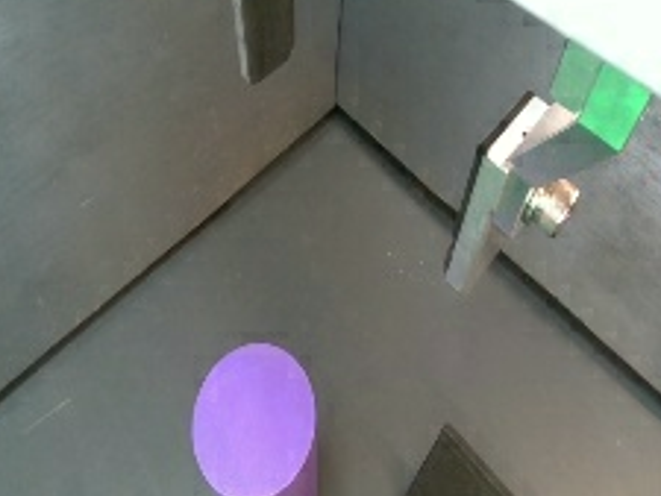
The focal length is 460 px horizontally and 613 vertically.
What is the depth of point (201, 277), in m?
0.337
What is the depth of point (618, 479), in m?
0.272
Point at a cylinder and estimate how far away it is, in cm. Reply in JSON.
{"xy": [254, 415], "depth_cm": 18.6}
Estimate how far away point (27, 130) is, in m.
0.241
